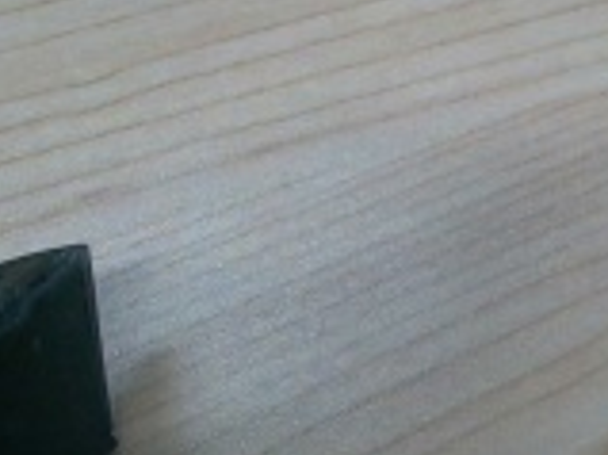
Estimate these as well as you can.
Tell me how far it is between the spot at (441, 265) and the spot at (59, 216).
A. 2.4 centimeters
B. 5.1 centimeters
C. 1.1 centimeters
B.
What's the distance to the spot at (586, 97) from the camera position?
A. 11.4 centimeters
B. 5.7 centimeters
C. 2.9 centimeters
D. 1.5 centimeters
A.
Depth to the spot at (407, 349), please.
A. 10.1 centimeters
B. 6.8 centimeters
A.
So is the spot at (441, 265) further from the camera than 6 centimeters, would you say?
A. No
B. Yes
B.
I need to know if the spot at (579, 372) is closer than 12 centimeters to the camera.
A. Yes
B. No
A.
Please give distance of the spot at (579, 372) from the spot at (166, 36).
A. 11.3 centimeters
B. 7.7 centimeters
B.
Let me know whether the spot at (59, 216) is farther from the camera than 18 centimeters.
A. Yes
B. No
B.
